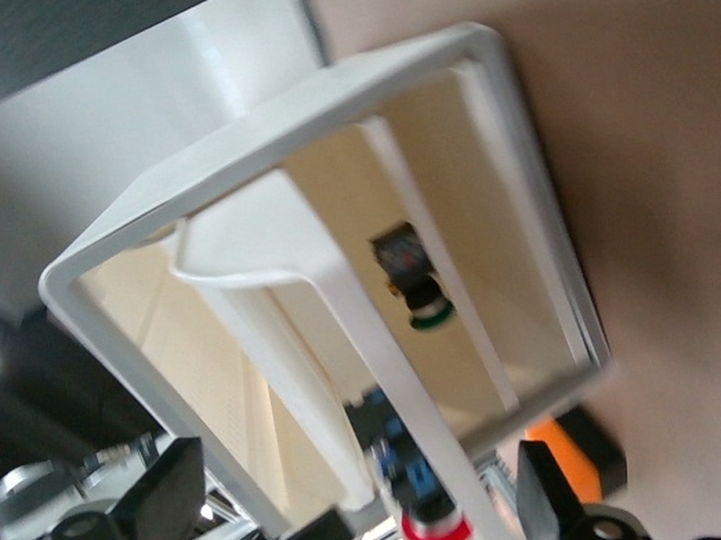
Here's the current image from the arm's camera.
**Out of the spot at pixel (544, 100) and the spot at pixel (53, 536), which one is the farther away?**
spot at pixel (544, 100)

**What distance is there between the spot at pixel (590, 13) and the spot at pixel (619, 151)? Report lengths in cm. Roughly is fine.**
7

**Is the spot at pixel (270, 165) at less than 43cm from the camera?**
yes

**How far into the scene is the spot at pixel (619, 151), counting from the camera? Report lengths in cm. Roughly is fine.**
27

